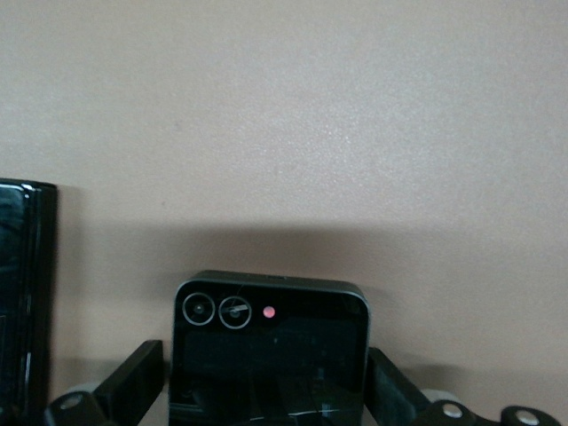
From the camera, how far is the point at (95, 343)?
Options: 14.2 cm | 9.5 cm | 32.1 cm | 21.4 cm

14.2 cm

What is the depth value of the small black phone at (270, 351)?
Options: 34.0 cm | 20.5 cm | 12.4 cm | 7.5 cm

12.4 cm

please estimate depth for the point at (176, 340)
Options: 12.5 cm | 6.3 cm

12.5 cm

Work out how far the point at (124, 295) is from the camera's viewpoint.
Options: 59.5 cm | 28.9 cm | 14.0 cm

14.0 cm

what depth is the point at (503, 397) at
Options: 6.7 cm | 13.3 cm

13.3 cm

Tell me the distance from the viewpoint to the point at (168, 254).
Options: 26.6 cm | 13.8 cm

13.8 cm

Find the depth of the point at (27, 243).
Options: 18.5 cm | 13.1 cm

13.1 cm

